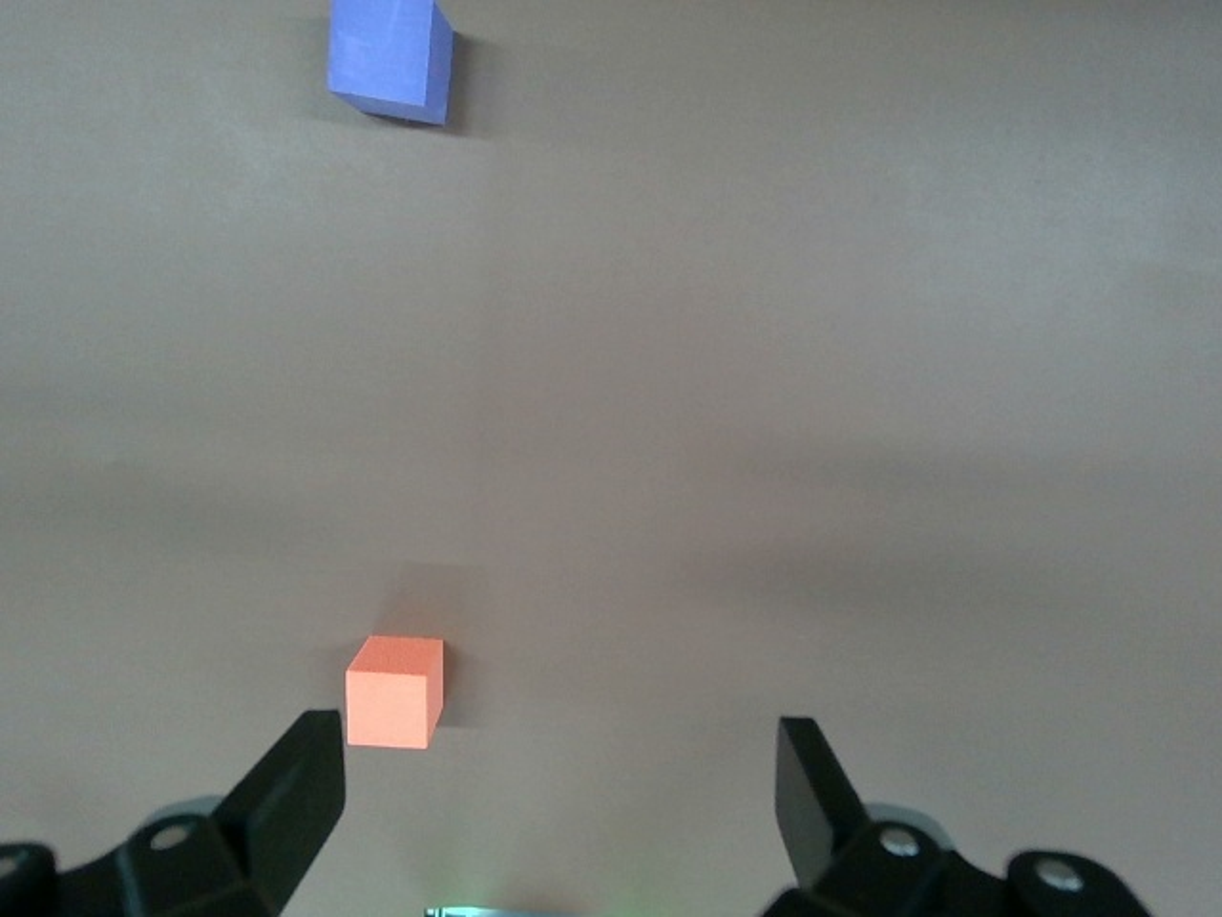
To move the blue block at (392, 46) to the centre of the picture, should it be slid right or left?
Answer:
Right
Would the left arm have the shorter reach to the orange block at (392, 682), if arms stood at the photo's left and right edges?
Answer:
Yes
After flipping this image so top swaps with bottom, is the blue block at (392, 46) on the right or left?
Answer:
Left
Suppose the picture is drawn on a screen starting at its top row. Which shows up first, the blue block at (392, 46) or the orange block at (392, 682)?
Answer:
The blue block
